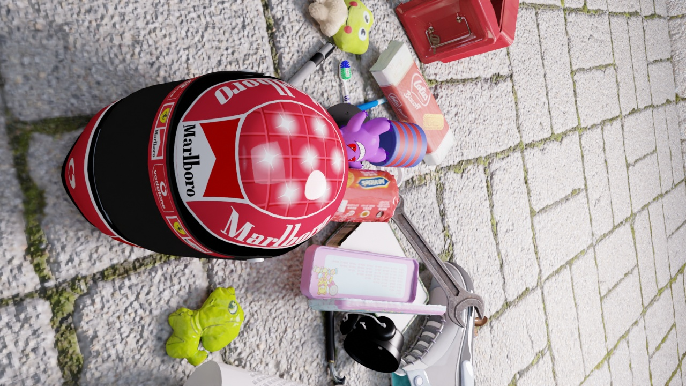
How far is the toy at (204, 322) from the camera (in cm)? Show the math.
Opposite edges: (165, 349), (241, 308)
Actual size ≈ 10.4 cm
Size in the image = √((241 − 165)² + (349 − 308)²) = 86 px
Focal length ≈ 490 px
Depth = focal length × actual size / size in the image = 490 × 10.4 / 86 = 59.3 cm
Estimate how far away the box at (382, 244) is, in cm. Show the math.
Opposite edges: (359, 225), (413, 321)
Actual size ≈ 17.5 cm
Size in the image = √((413 − 359)² + (321 − 225)²) = 110 px
Depth = focal length × actual size / size in the image = 490 × 17.5 / 110 = 78.0 cm
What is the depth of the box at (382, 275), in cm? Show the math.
Opposite edges: (306, 297), (444, 306)
Actual size ≈ 19.4 cm
Size in the image = √((444 − 306)² + (306 − 297)²) = 138 px
Depth = focal length × actual size / size in the image = 490 × 19.4 / 138 = 68.9 cm
